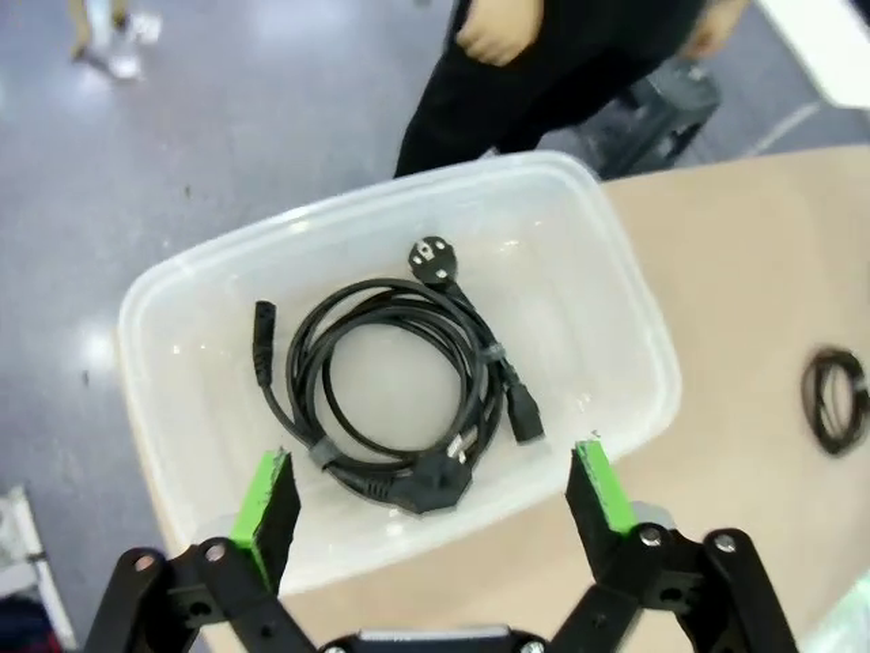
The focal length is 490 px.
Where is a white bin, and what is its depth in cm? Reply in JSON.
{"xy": [548, 268], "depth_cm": 40.1}
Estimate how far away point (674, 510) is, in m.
0.401
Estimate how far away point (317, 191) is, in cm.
134.3
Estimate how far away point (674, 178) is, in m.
0.479
